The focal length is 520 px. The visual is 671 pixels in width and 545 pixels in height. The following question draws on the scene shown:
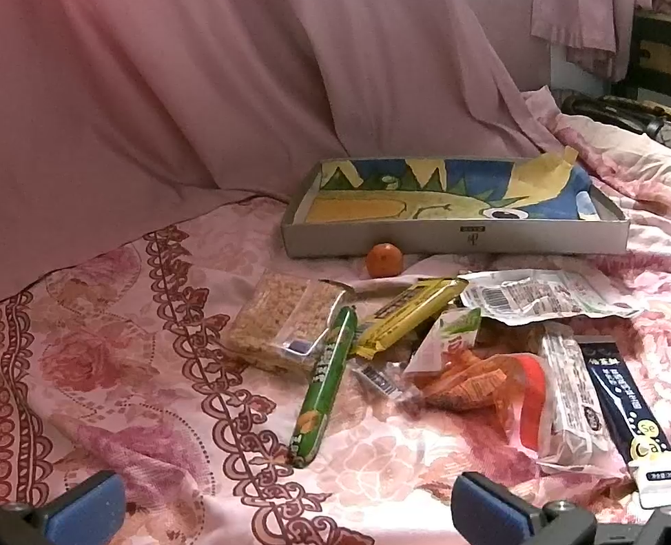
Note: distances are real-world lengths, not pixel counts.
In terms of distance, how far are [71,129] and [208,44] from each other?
20.7cm

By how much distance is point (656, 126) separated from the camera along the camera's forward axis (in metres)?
0.71

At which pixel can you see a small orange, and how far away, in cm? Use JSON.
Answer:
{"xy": [384, 258], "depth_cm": 46.1}

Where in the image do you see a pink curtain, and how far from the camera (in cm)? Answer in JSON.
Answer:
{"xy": [79, 80], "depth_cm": 56.3}

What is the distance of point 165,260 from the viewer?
502mm

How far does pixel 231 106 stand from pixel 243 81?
4.0 centimetres

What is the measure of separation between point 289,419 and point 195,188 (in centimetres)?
42.9

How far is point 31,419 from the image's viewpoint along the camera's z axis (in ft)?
1.04

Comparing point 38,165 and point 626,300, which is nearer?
point 626,300

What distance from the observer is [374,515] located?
232 millimetres

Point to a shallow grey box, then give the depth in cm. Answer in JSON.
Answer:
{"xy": [458, 235], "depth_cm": 47.6}

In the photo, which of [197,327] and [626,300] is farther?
[626,300]

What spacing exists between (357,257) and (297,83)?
33.8 centimetres

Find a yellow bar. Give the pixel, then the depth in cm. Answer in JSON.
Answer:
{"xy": [406, 315], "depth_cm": 37.5}

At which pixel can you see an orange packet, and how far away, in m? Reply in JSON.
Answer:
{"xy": [475, 380], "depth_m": 0.315}

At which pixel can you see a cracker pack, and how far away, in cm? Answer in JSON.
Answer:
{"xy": [286, 322], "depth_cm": 38.8}

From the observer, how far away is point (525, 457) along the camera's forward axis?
0.28 m

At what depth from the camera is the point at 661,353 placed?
373mm

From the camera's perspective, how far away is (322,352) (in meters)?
0.37

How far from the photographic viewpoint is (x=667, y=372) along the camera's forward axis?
1.152ft

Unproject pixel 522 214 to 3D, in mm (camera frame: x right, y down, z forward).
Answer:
(218, -72, 569)

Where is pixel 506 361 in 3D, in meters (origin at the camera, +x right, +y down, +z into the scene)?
(0.110, 0.054, 0.310)

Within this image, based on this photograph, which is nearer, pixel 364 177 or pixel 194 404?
pixel 194 404
